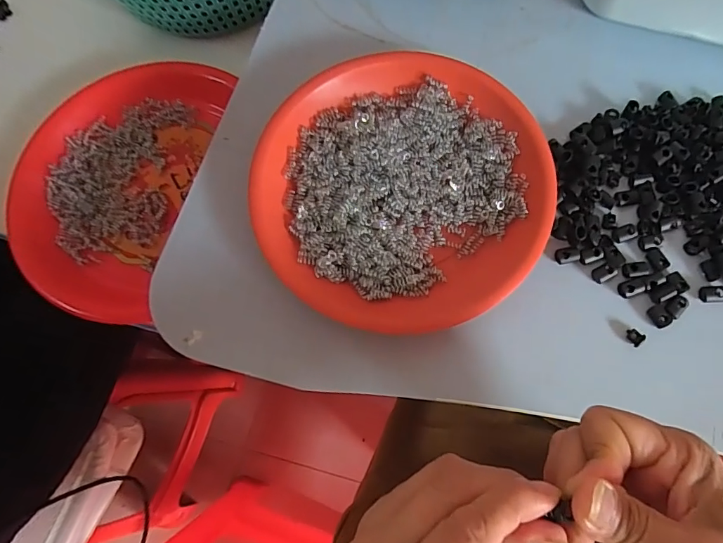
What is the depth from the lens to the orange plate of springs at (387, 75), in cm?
30.7
